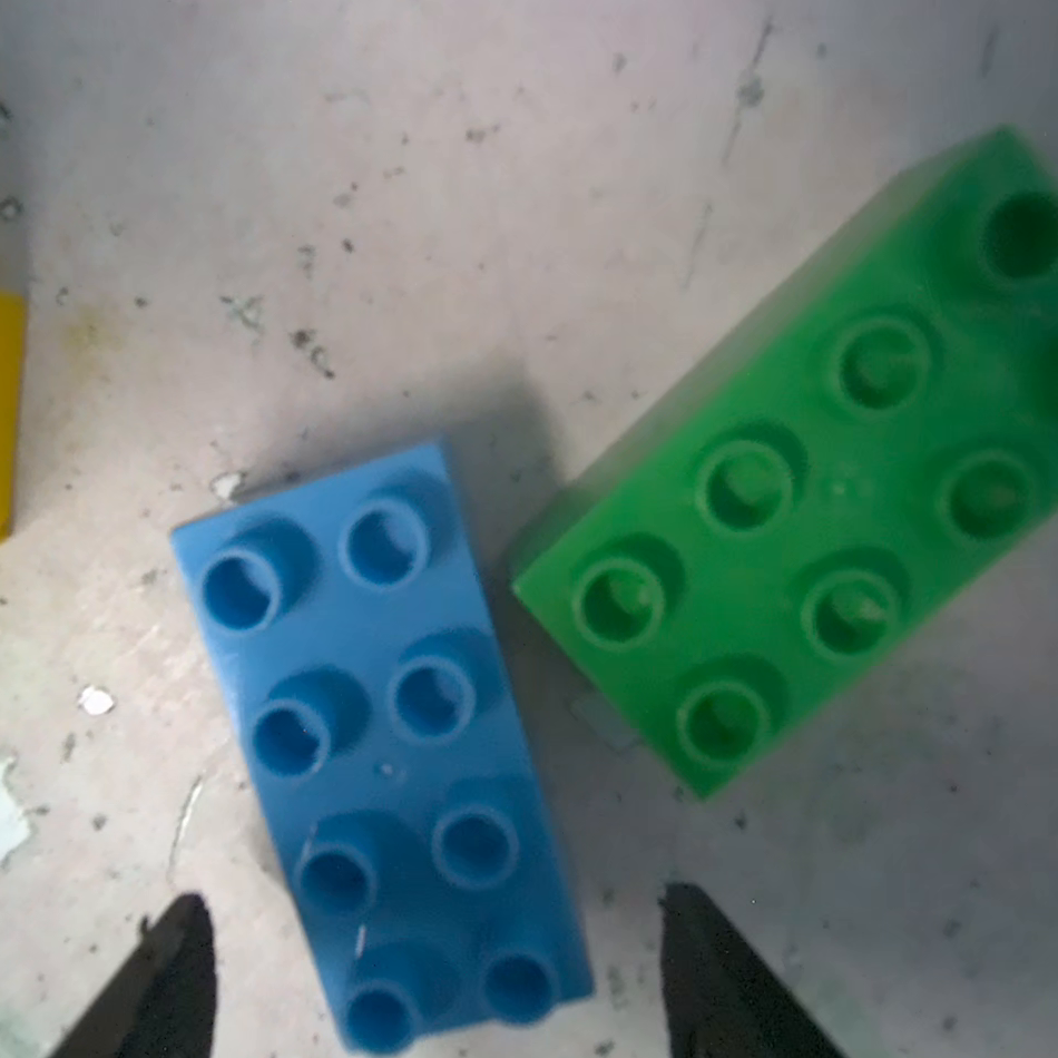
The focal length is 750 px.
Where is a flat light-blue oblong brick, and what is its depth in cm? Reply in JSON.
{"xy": [387, 744], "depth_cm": 8.5}
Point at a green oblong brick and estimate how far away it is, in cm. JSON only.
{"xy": [854, 487], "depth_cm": 7.7}
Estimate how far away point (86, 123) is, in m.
0.099
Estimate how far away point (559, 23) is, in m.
0.093
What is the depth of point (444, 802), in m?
0.084
